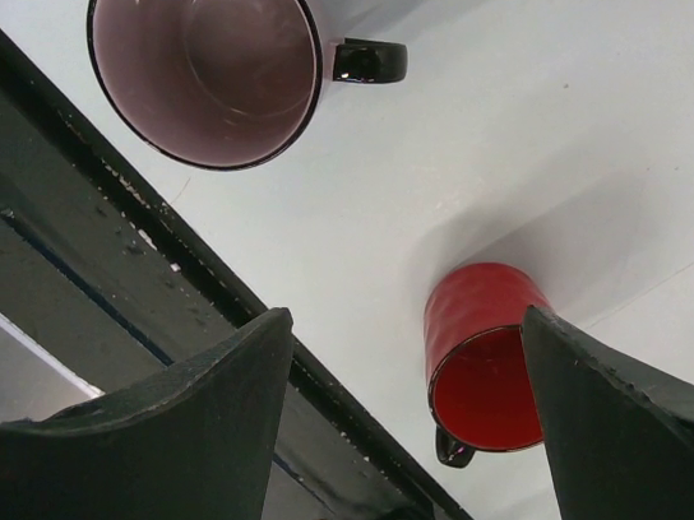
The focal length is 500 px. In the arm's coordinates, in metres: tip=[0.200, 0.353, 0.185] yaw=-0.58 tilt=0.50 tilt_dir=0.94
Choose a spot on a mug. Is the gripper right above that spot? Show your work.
Mug: pixel (216, 61)
Spot straight below the gripper: (402, 181)
Error right in the picture ≈ -0.098 m
Error up in the picture ≈ 0.071 m
Picture right, in the arm's axes = (cos(yaw), sin(yaw)) = (cos(-0.58), sin(-0.58)) = (0.836, -0.548)
Picture up, in the arm's axes = (-sin(yaw), cos(yaw)) = (0.548, 0.836)
Move = error right * picture right + error up * picture up = -0.098 * (0.836, -0.548) + 0.071 * (0.548, 0.836) = (-0.043, 0.113) m
New position = tip + move = (0.200, 0.353) + (-0.043, 0.113) = (0.157, 0.466) m
Length of the move = sqrt((-0.043)^2 + 0.113^2) = 0.121 m
Lined up (within 0.02 m)? 0.121 >= 0.02, so no
